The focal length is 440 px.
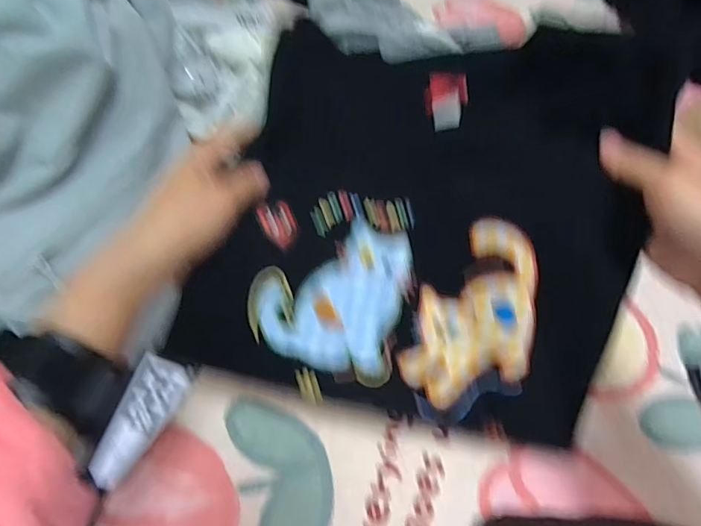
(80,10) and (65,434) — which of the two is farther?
(80,10)

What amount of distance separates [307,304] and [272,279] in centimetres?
3.3

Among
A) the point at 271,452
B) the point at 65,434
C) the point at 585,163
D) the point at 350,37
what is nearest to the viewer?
the point at 65,434

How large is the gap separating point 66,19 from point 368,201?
29.6 cm

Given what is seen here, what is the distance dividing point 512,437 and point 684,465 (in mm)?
138

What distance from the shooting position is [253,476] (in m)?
0.357

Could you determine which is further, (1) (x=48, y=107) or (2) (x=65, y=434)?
(1) (x=48, y=107)

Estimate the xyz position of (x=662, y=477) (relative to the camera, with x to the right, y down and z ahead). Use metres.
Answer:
(0.254, 0.174, 0.372)

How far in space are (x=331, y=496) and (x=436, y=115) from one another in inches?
12.98

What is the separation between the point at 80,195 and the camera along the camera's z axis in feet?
1.242

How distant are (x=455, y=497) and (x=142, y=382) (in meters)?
0.260

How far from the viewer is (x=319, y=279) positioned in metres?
0.330

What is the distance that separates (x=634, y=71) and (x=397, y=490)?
0.353m

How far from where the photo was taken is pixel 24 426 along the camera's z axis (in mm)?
198

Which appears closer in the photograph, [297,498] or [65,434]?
[65,434]

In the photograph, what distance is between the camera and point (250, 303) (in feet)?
1.020

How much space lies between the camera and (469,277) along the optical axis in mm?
341

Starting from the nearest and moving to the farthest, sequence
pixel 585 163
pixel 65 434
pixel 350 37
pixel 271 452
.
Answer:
pixel 65 434, pixel 585 163, pixel 271 452, pixel 350 37

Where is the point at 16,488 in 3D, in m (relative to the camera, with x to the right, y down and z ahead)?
(-0.147, 0.099, 0.191)

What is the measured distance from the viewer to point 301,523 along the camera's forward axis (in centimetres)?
34.6

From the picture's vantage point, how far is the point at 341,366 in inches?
13.10

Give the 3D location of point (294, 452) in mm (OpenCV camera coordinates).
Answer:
(-47, 157, 369)

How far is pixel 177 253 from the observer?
0.871 ft
